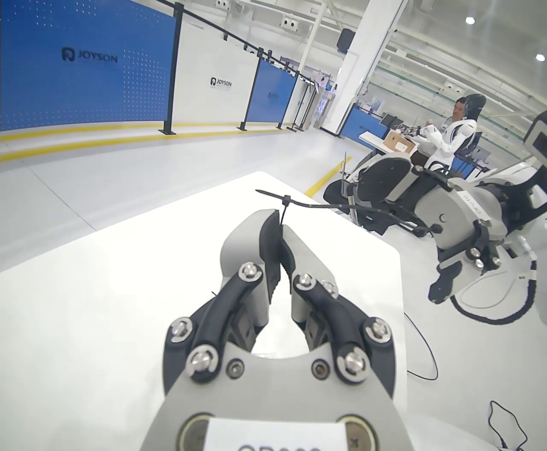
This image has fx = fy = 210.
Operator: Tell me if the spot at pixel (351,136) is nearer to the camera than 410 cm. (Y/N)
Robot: N.
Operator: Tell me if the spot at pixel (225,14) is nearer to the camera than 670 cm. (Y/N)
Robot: Y.
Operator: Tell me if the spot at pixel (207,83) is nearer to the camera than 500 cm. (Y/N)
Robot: Y.
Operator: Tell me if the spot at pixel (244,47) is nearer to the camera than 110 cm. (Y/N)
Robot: N.
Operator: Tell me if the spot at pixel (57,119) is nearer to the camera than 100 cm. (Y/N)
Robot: N.
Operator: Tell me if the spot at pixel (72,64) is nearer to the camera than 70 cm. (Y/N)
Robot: N.
